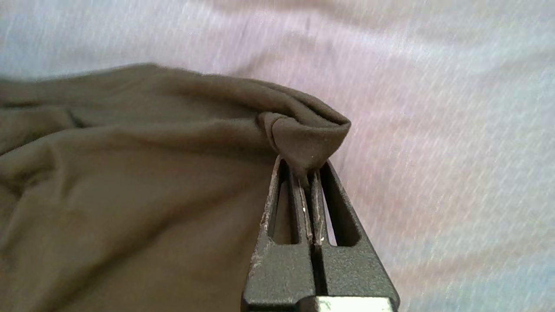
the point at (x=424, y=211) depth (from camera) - 19.3 cm
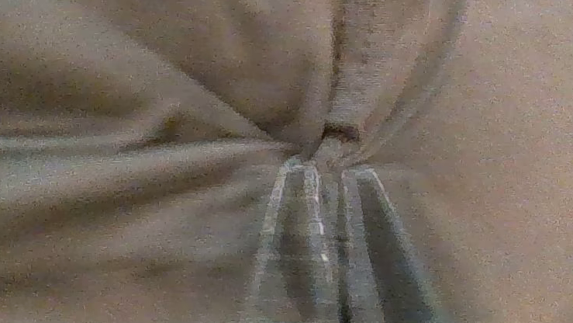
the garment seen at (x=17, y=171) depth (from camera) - 11.3 cm
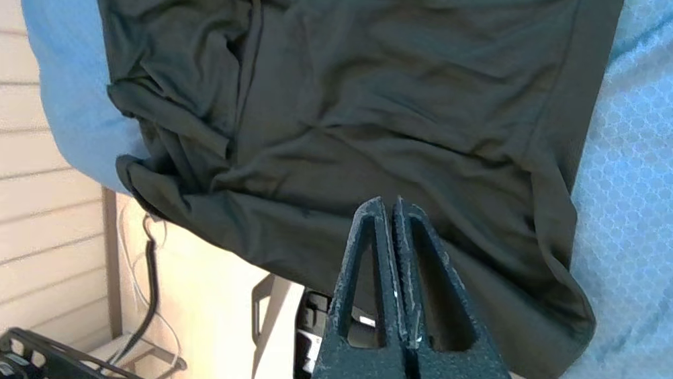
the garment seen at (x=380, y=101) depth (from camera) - 32.2 cm
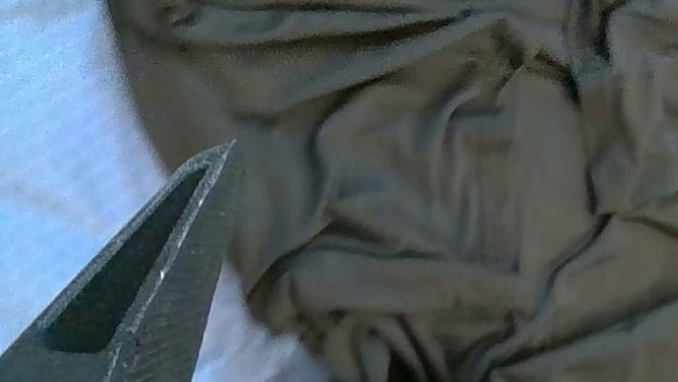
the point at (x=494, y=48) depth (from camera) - 33.5 cm
